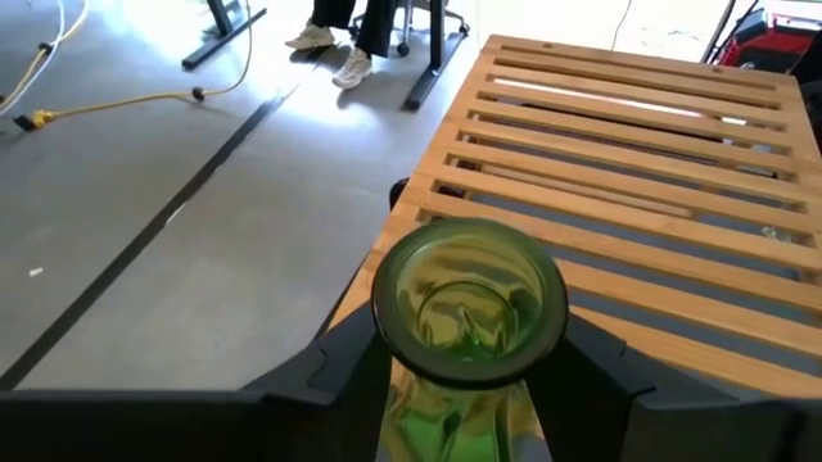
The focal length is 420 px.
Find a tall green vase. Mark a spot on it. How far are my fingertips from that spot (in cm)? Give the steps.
Where the fingertips would meet: pixel (453, 308), depth ≈ 11.0 cm
Tall green vase: pixel (469, 300), depth ≈ 9.5 cm
Forward = object depth - fingertip depth = 9.5 - 11.0 = -1.5 cm
Right of the fingertips ≈ 0.2 cm
Down from the fingertips ≈ -0.4 cm
Straight-line distance = √(forward² + right² + down²) = √((-1.5)² + 0.2² + (-0.4)²) = 1.6 cm
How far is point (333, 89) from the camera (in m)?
2.173
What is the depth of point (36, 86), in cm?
233.1
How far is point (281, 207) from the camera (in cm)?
165.7
